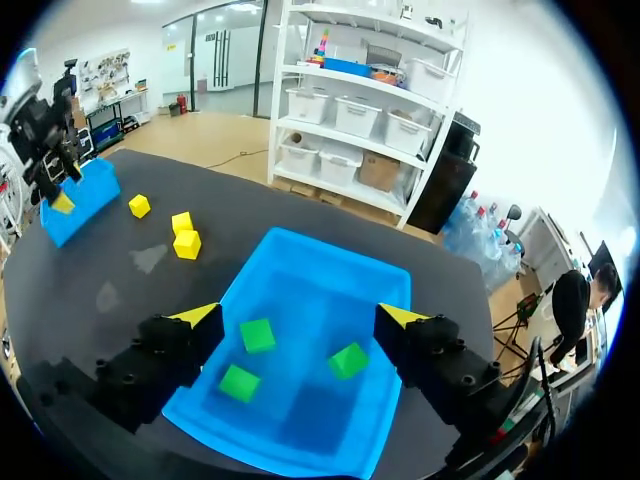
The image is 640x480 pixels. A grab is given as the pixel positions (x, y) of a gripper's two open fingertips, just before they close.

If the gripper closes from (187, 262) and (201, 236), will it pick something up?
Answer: Yes

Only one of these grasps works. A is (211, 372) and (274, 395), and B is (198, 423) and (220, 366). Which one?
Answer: A

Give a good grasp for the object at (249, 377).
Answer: [[218, 372], [266, 396]]

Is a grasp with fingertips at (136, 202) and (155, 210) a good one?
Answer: Yes

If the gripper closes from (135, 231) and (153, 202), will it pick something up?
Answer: No

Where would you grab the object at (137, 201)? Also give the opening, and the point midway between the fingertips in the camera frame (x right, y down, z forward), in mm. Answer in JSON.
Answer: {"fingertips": [[133, 224], [148, 198]], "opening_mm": 78, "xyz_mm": [-323, -44, 316]}

